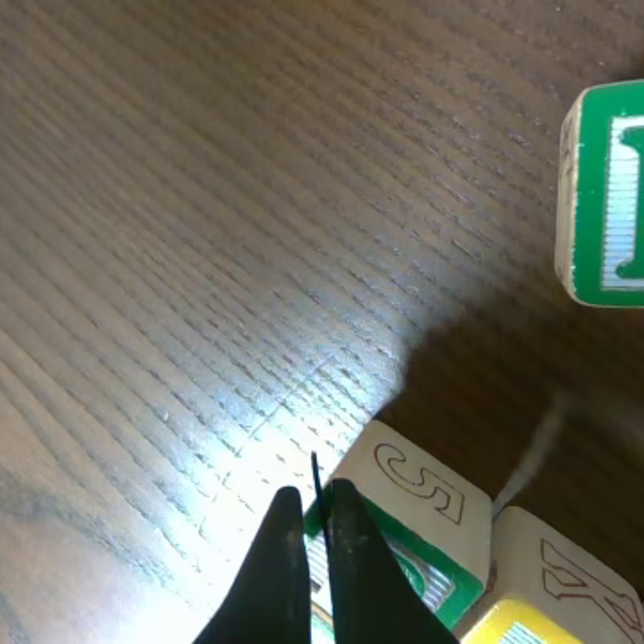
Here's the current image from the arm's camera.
The camera is separated from the green-faced cube at (439, 576) by 92 millimetres.
Measured in the wrist cam image, the green-faced cube at (439, 576)'s vertical distance from the end effector's aim line is 4 millimetres down.
The green-faced cube at (439, 576) lies to the gripper's right.
